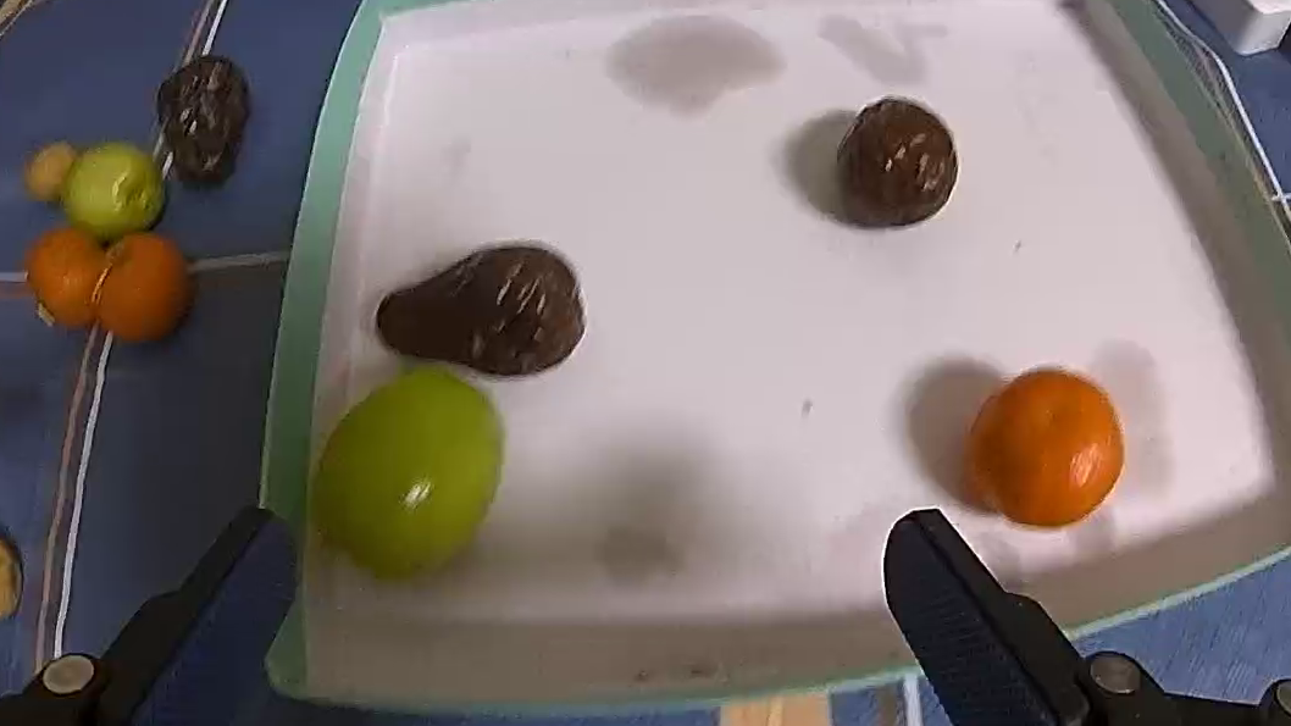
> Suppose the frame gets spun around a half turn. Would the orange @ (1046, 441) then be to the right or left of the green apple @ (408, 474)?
Left
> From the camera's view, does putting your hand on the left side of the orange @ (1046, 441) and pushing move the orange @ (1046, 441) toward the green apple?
No
